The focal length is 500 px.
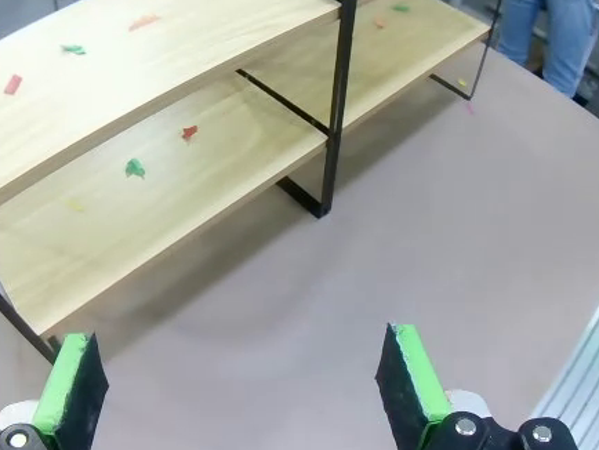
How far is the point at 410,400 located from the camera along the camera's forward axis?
0.115m

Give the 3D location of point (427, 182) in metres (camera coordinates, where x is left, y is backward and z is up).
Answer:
(-0.202, -0.769, 0.065)

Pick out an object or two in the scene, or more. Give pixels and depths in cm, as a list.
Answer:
- shelves (146, 50): 39.2 cm

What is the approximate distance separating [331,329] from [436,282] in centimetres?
16.3

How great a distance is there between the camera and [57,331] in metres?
0.446

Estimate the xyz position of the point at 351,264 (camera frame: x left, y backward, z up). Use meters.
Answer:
(-0.071, -0.679, -0.053)

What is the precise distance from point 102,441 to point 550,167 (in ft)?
2.656

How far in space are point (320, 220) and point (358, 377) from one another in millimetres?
236

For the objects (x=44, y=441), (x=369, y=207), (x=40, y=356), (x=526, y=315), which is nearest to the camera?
(x=44, y=441)

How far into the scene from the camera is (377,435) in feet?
1.787

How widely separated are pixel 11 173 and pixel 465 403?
1.051 feet

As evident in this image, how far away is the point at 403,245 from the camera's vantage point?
701mm

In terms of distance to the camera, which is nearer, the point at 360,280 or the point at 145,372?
the point at 145,372

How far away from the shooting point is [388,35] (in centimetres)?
73.0

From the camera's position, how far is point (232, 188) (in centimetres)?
54.3

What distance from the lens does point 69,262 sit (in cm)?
47.6

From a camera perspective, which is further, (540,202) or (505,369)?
(540,202)

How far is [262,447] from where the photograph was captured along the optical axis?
0.530m
